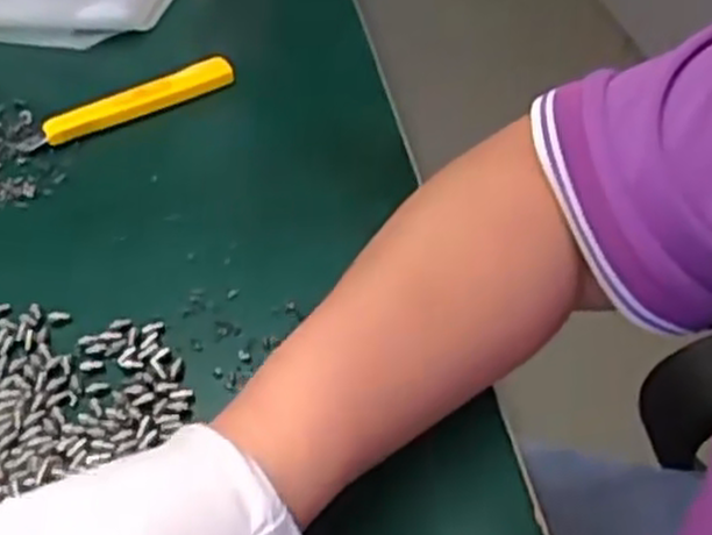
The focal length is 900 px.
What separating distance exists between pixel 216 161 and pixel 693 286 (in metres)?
0.253

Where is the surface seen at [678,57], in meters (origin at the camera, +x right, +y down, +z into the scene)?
(0.118, -0.077, 0.339)

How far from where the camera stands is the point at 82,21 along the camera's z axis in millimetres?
579

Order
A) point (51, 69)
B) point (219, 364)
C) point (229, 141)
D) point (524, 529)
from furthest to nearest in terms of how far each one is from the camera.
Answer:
point (51, 69) → point (229, 141) → point (219, 364) → point (524, 529)

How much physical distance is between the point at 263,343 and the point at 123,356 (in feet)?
0.201

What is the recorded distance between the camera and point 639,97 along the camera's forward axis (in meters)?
0.345

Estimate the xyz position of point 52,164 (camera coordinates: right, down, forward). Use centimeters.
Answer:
(-17.1, -5.8, 49.3)

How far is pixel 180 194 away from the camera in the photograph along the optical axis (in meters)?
0.463

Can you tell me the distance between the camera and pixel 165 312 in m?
0.402

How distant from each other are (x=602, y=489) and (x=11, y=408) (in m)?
0.329

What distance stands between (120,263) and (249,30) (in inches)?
8.65

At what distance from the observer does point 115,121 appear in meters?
0.511

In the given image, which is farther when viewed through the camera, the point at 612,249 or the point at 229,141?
the point at 229,141

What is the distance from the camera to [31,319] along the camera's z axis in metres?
0.401

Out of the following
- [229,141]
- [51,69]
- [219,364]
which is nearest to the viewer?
[219,364]

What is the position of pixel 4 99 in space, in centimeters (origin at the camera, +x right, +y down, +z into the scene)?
(-21.8, -10.4, 54.0)

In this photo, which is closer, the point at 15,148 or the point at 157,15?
the point at 15,148

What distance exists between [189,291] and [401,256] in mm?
117

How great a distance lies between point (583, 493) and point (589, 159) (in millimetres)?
241

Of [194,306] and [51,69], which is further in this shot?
[51,69]

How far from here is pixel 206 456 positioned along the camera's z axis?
252mm

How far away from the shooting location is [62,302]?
1.349 ft

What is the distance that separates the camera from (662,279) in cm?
34.6
